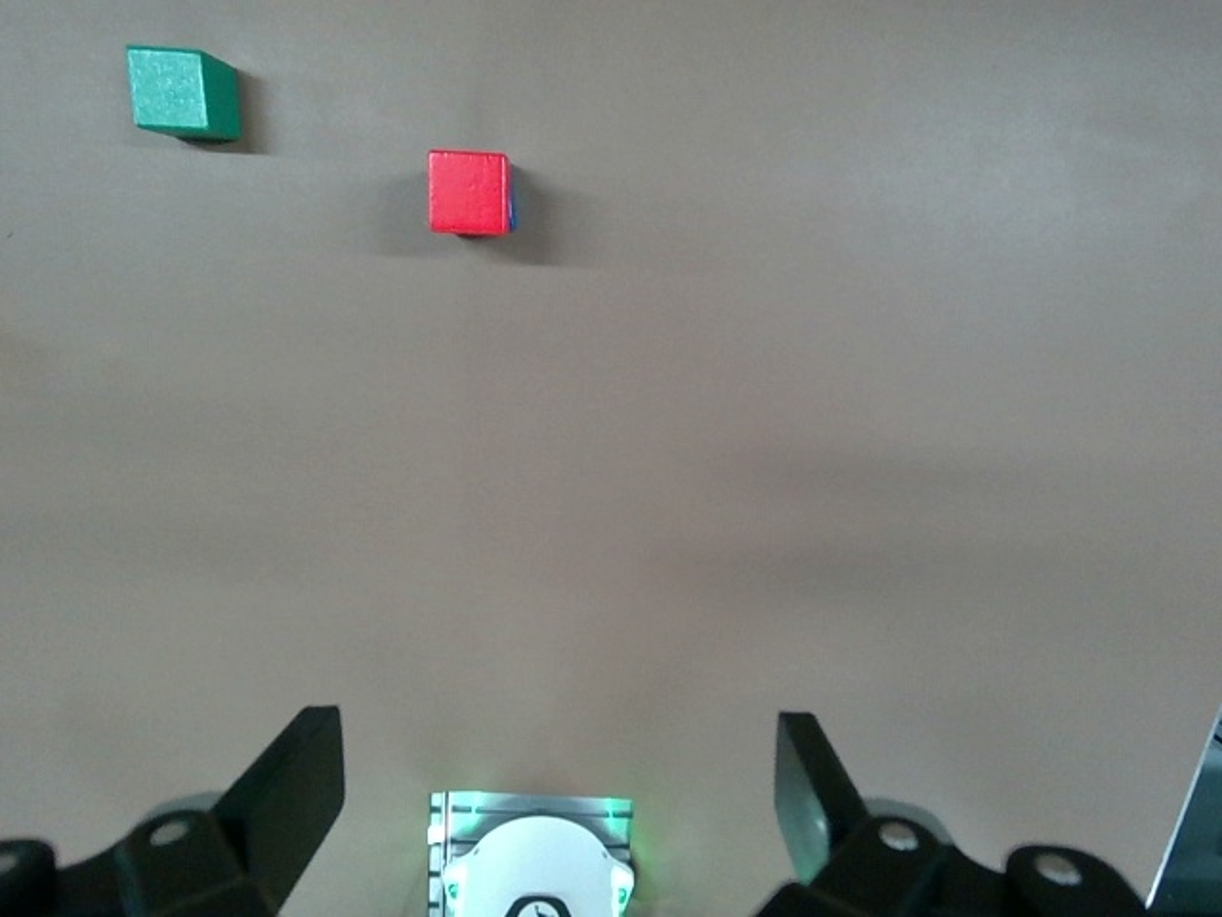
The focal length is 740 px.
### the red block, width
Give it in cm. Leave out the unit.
5.4

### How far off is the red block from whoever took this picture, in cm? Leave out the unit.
47.6

